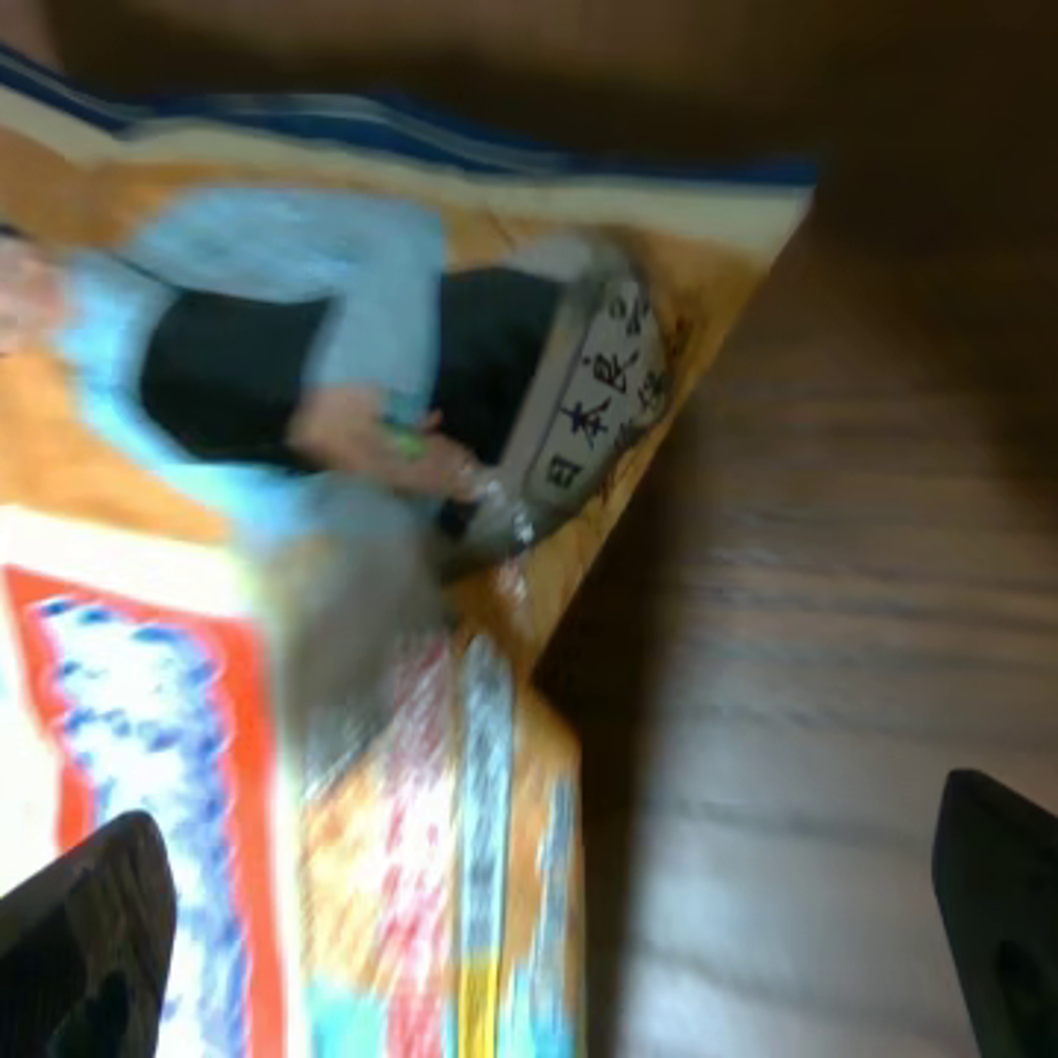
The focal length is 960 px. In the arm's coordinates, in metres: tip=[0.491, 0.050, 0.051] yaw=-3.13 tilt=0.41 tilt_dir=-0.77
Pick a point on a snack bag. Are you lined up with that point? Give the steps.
Snack bag: pixel (321, 324)
Where the gripper would land: (636, 698)
Error right in the image: about -0.027 m
Error up in the image: about 0.054 m
Image right, in the arm's axes = (cos(yaw), sin(yaw)) = (cos(-3.13), sin(-3.13)) = (-1.000, -0.012)
Image up, in the arm's axes = (-sin(yaw), cos(yaw)) = (0.012, -1.000)
Move = error right * image right + error up * image up = -0.027 * (-1.000, -0.012) + 0.054 * (0.012, -1.000) = (0.028, -0.054) m
Goal = tip + move = (0.491, 0.050) + (0.028, -0.054) = (0.519, -0.004) m
Length of the move = sqrt(0.028^2 + (-0.054)^2) = 0.061 m
Lined up (within 0.02 m)? 0.061 >= 0.02, so no
